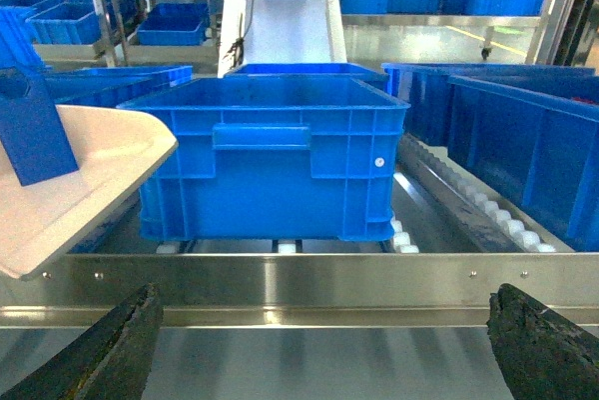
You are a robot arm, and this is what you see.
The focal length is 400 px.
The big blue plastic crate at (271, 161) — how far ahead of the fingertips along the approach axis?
About 34.4 centimeters
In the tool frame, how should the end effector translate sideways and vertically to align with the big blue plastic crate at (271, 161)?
3.3 centimeters left; 11.2 centimeters down
